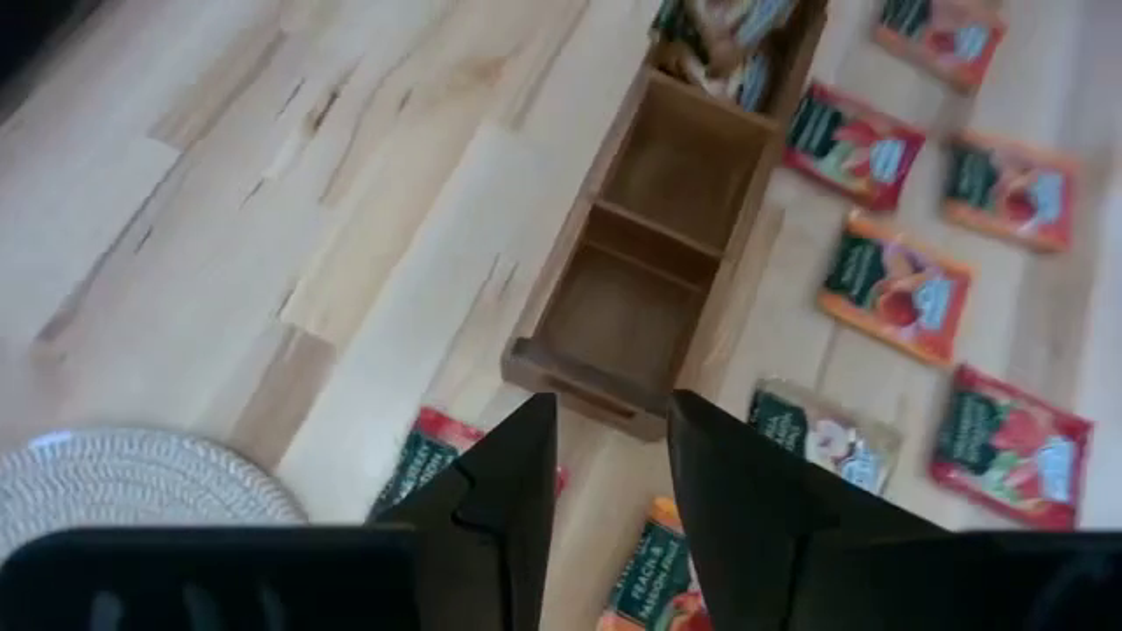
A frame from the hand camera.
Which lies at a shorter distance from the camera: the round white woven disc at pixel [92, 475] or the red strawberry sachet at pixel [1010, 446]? Of the two, the round white woven disc at pixel [92, 475] and the red strawberry sachet at pixel [1010, 446], the one nearest the camera is the round white woven disc.
